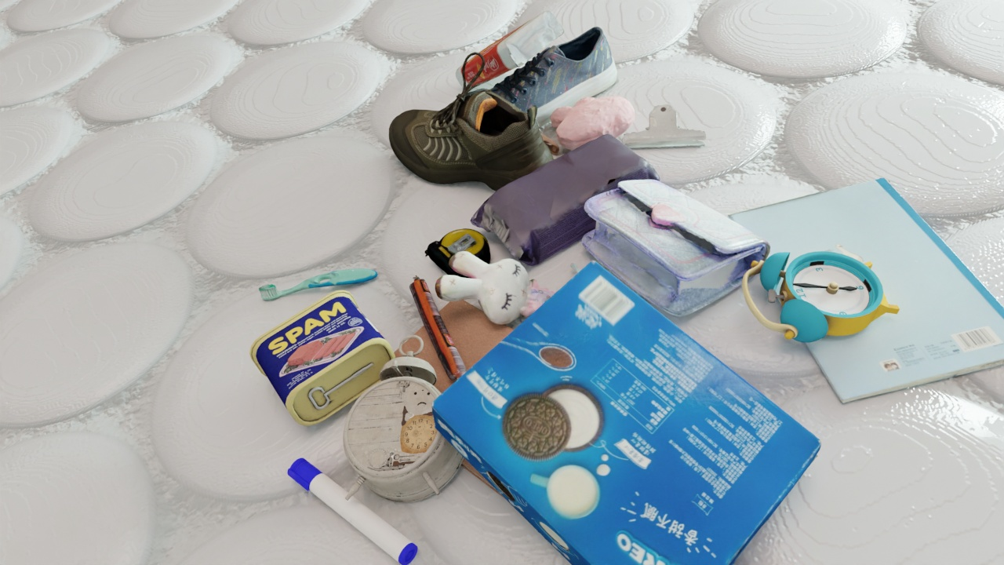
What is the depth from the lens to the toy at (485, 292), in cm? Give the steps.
Edges: (450, 259), (543, 303)
True span across the line of sight ≈ 10.5 cm
Span in pixels = √((543 − 450)² + (303 − 259)²) = 103 px
Focal length ≈ 720 px
Depth = focal length × true span ÷ span in pixels = 720 × 10.5 ÷ 103 = 73.4 cm
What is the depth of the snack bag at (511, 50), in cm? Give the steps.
Edges: (466, 80), (557, 20)
True span across the line of sight ≈ 14.4 cm
Span in pixels = √((557 − 466)² + (80 − 20)²) = 109 px
Depth = focal length × true span ÷ span in pixels = 720 × 14.4 ÷ 109 = 95.1 cm
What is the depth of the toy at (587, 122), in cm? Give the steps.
Edges: (555, 131), (634, 109)
True span across the line of sight ≈ 10.4 cm
Span in pixels = √((634 − 555)² + (131 − 109)²) = 82 px
Depth = focal length × true span ÷ span in pixels = 720 × 10.4 ÷ 82 = 91.3 cm
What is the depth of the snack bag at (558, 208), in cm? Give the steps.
Edges: (498, 238), (641, 157)
True span across the line of sight ≈ 18.6 cm
Span in pixels = √((641 − 498)² + (238 − 157)²) = 164 px
Depth = focal length × true span ÷ span in pixels = 720 × 18.6 ÷ 164 = 81.7 cm
